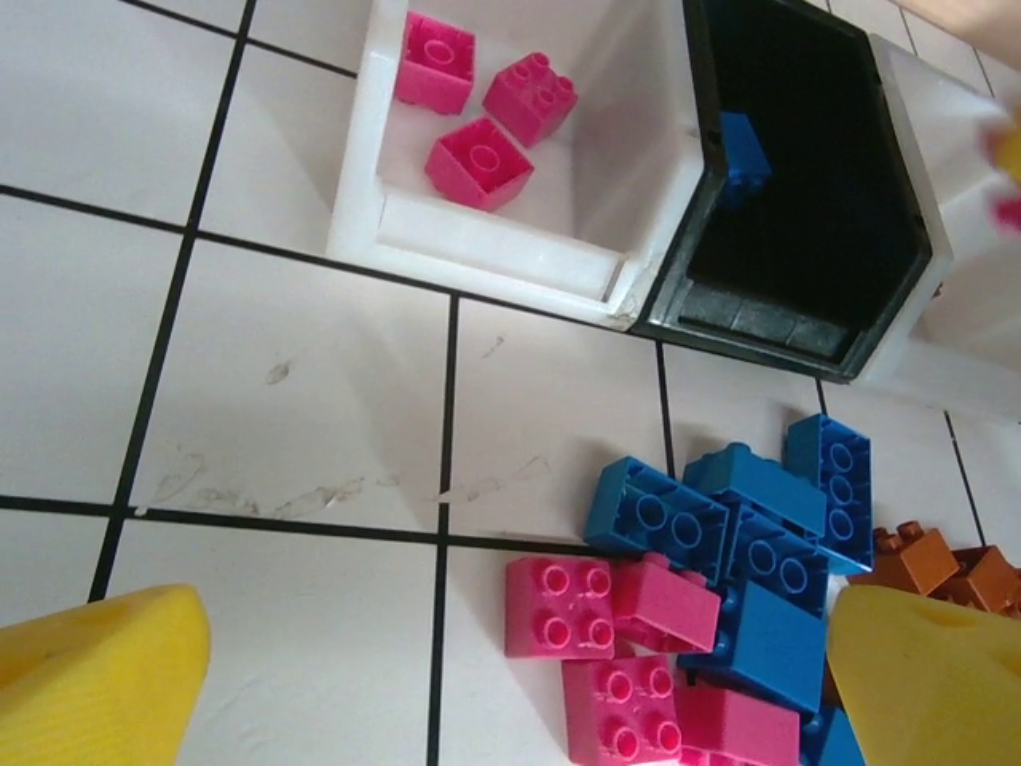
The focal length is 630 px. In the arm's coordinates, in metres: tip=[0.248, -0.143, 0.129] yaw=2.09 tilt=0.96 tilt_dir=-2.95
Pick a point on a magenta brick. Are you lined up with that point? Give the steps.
Magenta brick: pixel (530, 96)
Spot straight below the gripper: (349, 646)
Error right in the picture ≈ 0.053 m
Error up in the picture ≈ 0.234 m
Picture right, in the arm's axes = (cos(yaw), sin(yaw)) = (cos(2.09), sin(2.09)) = (-0.496, 0.868)
Picture up, in the arm's axes = (-sin(yaw), cos(yaw)) = (-0.868, -0.496)
Move = error right × picture right + error up × picture up = 0.053 × (-0.496, 0.868) + 0.234 × (-0.868, -0.496) = (-0.229, -0.070) m
Goal = tip + move = (0.248, -0.143) + (-0.229, -0.070) = (0.019, -0.213) m
Length of the move = √((-0.229)² + (-0.070)²) = 0.239 m
Lined up (within 0.02 m)? 0.239 ≥ 0.02, so no
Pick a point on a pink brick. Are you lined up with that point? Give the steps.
Pink brick: pixel (622, 717)
Spot straight below the gripper: (349, 646)
Error right in the picture ≈ 0.085 m
Error up in the picture ≈ -0.021 m
Picture right, in the arm's axes = (cos(yaw), sin(yaw)) = (cos(2.09), sin(2.09)) = (-0.496, 0.868)
Picture up, in the arm's axes = (-sin(yaw), cos(yaw)) = (-0.868, -0.496)
Move = error right × picture right + error up × picture up = 0.085 × (-0.496, 0.868) + (-0.021) × (-0.868, -0.496) = (-0.024, 0.084) m
Goal = tip + move = (0.248, -0.143) + (-0.024, 0.084) = (0.224, -0.059) m
Length of the move = √((-0.024)² + 0.084²) = 0.087 m
Lined up (within 0.02 m)? 0.087 ≥ 0.02, so no
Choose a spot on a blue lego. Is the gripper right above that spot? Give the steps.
Blue lego: pixel (827, 454)
Spot straight below the gripper: (349, 646)
Error right in the picture ≈ 0.200 m
Error up in the picture ≈ 0.082 m
Picture right, in the arm's axes = (cos(yaw), sin(yaw)) = (cos(2.09), sin(2.09)) = (-0.496, 0.868)
Picture up, in the arm's axes = (-sin(yaw), cos(yaw)) = (-0.868, -0.496)
Move = error right × picture right + error up × picture up = 0.200 × (-0.496, 0.868) + 0.082 × (-0.868, -0.496) = (-0.170, 0.133) m
Goal = tip + move = (0.248, -0.143) + (-0.170, 0.133) = (0.078, -0.010) m
Length of the move = √((-0.170)² + 0.133²) = 0.216 m
Lined up (within 0.02 m)? 0.216 ≥ 0.02, so no
